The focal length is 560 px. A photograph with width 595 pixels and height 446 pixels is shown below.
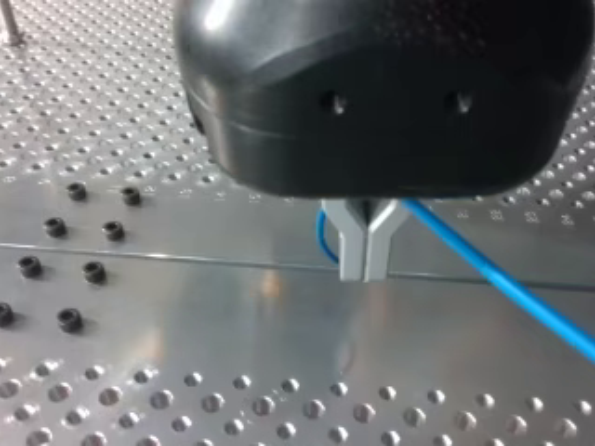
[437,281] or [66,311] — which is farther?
[437,281]

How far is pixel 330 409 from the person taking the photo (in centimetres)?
22.2

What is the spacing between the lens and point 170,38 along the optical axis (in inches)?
19.40

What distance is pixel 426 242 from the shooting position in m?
0.301

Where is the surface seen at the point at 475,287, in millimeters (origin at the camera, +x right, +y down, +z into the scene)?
(88, 32, 276)

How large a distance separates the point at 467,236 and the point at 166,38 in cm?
32.2

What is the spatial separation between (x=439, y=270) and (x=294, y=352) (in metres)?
0.091

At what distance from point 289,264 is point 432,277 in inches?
2.86

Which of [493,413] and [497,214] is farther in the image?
[497,214]

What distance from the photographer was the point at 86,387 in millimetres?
228

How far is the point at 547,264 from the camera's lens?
29.1 cm

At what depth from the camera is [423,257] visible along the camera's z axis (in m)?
0.292

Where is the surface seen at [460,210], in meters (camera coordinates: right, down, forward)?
(0.094, -0.007, 0.323)

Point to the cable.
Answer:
(555,314)

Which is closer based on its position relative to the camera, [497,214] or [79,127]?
[497,214]

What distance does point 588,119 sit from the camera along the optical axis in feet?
1.349

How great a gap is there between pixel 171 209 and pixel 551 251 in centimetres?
20.8

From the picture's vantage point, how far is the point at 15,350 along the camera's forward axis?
9.47 inches
